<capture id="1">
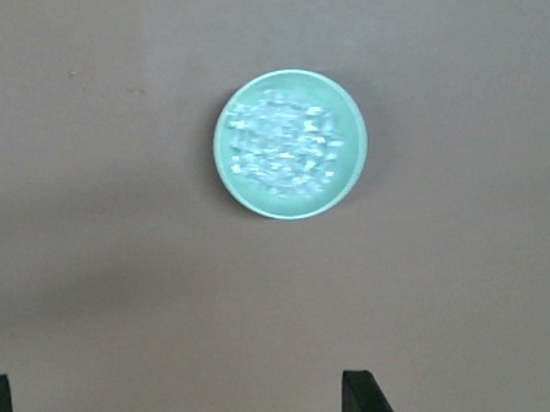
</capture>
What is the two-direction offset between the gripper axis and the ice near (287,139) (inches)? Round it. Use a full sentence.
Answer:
The gripper is lined up with the ice near (287,139) once it moves 3 inches to the right and 2 inches up.
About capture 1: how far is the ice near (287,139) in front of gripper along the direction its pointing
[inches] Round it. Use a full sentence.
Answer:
The along-axis distance from the fingertips to the ice near (287,139) works out to 15 inches.
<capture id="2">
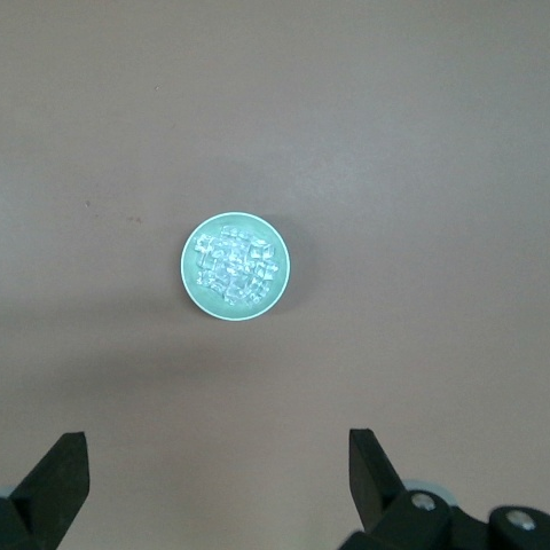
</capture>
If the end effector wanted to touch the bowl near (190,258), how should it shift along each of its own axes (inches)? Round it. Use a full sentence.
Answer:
The end effector reaches the bowl near (190,258) with its fingertips after moving 2 inches to the left, 1 inch up and 16 inches forward.
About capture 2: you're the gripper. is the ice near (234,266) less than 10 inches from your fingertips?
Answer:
nope
